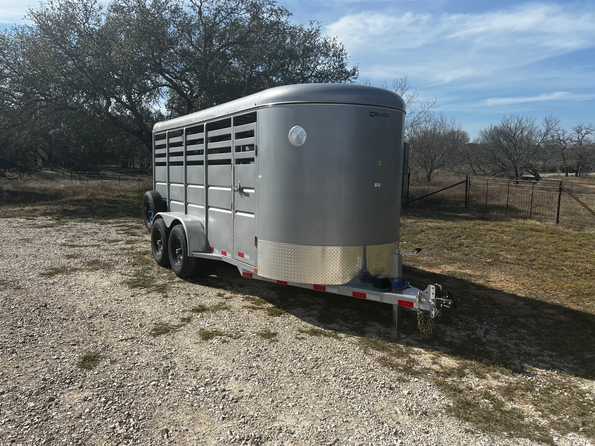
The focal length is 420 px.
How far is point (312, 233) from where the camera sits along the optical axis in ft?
15.5

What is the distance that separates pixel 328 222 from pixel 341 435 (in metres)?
2.26

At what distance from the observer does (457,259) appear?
8.62 m

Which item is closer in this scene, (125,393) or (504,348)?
(125,393)

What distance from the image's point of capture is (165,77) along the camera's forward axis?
58.1 feet

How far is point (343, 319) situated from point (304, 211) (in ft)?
4.97

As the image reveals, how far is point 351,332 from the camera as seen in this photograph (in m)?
4.89

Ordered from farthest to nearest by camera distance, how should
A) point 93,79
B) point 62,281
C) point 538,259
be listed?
point 93,79
point 538,259
point 62,281

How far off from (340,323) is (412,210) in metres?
12.1

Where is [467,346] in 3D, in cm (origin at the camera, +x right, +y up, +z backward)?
(182, -132, -454)

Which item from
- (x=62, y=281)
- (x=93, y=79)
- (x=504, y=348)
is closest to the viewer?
(x=504, y=348)

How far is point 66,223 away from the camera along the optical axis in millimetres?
12625

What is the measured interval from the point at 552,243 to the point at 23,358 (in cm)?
1038

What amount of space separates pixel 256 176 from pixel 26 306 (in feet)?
11.4

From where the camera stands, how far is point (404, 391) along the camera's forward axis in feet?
11.9

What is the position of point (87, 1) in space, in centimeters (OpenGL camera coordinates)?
(-809, 851, -1630)

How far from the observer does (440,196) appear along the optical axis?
770 inches

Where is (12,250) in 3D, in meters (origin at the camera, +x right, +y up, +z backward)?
(-5.87, -0.58, -8.73)

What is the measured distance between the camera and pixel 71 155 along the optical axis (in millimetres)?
38156

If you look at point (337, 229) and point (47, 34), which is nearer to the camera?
point (337, 229)

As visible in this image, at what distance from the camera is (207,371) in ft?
12.9

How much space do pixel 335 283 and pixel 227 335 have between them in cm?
135
